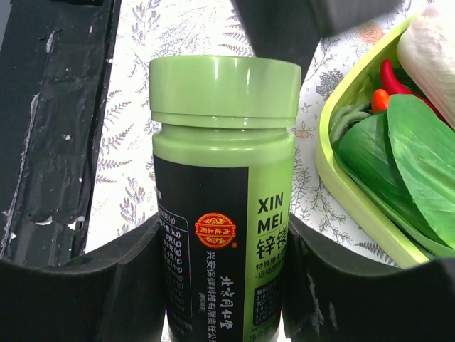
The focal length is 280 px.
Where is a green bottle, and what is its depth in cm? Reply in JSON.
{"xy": [222, 164], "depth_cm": 7.6}
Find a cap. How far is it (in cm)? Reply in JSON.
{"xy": [224, 85], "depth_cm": 7.2}
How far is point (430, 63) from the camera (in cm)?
24.2
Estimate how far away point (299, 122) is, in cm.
32.9
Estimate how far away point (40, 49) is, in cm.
33.5
